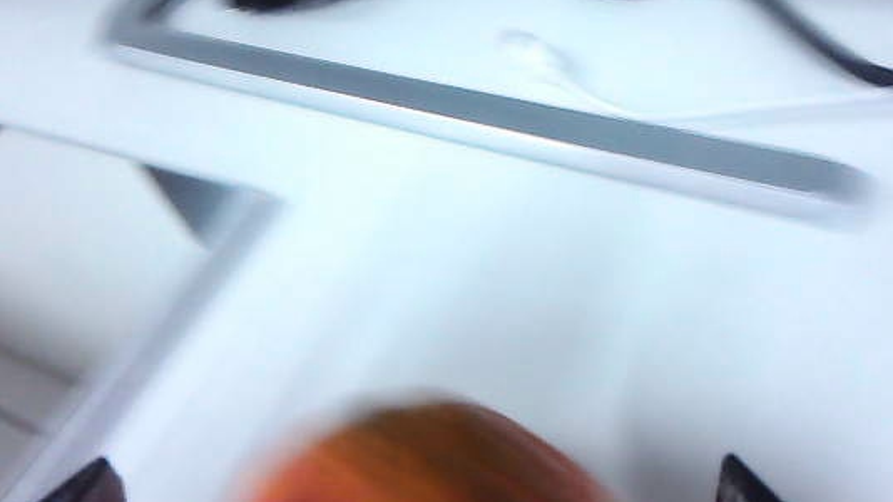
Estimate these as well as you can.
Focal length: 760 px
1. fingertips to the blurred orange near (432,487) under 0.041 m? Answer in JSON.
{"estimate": true}
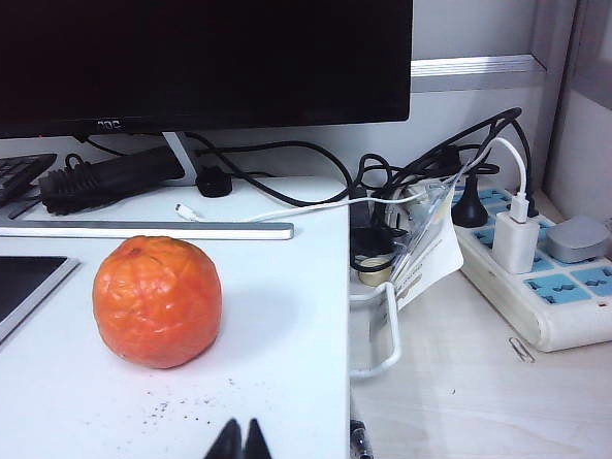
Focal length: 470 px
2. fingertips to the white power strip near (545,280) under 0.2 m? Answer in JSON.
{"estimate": false}
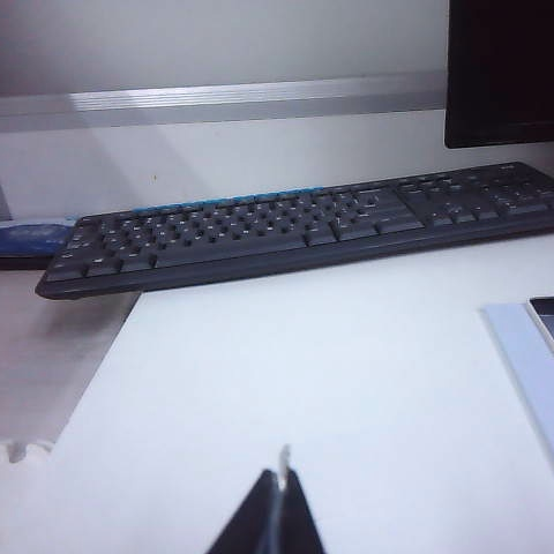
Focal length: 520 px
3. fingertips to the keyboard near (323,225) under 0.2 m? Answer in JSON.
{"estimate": false}
